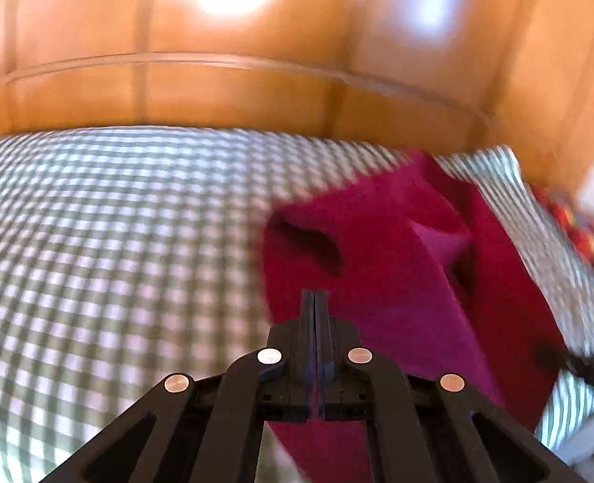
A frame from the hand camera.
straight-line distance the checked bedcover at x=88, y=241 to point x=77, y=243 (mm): 16
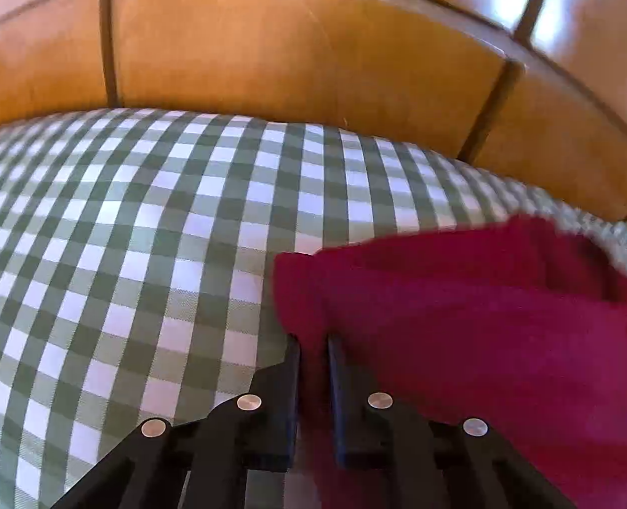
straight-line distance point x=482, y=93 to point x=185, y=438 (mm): 321
